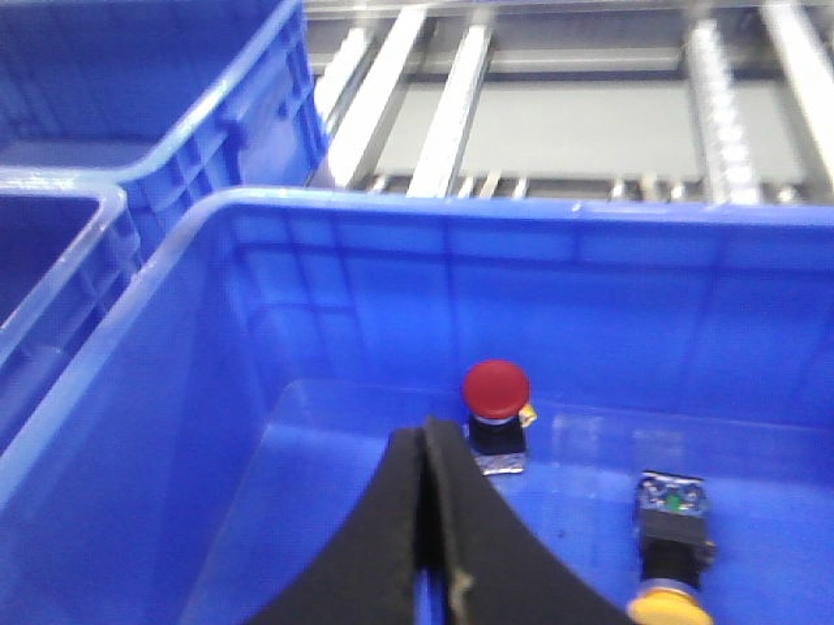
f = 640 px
Which of the red button at (497, 384) or the yellow button at (661, 606) would come nearer the other if slid leftward in the camera's view?
A: the yellow button
B: the red button
A
Which of the red button at (497, 384) or the yellow button at (661, 606) could be slid right, as the camera sees it, without getting any closer to the other?
A: the yellow button
B: the red button
A
